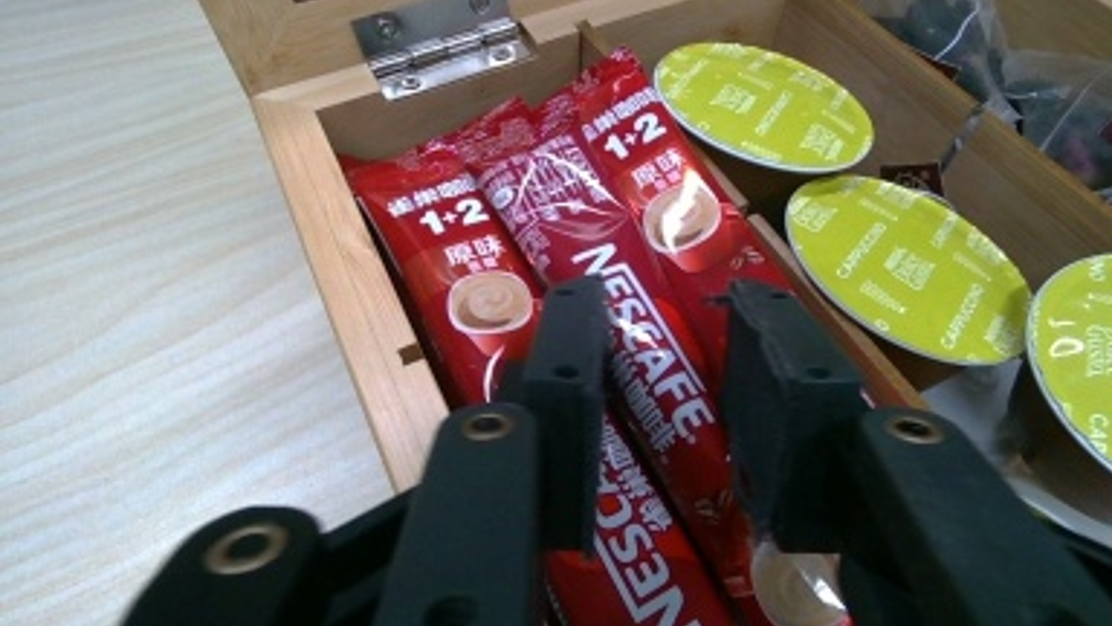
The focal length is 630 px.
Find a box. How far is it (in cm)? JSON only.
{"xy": [650, 4], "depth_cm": 16.5}
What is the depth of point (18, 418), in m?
0.173
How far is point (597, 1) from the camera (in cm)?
16.4
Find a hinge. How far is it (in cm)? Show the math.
Location: (432, 42)
Edge pixels: (367, 62), (511, 18)
Span in the image = sqrt((511 - 367)^2 + (62 - 18)^2) = 151 px
Physical span: about 3.7 cm
Depth = focal length * physical span / span in the image = 630 * 3.7 / 151 = 15.4 cm
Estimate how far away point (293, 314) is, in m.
0.195
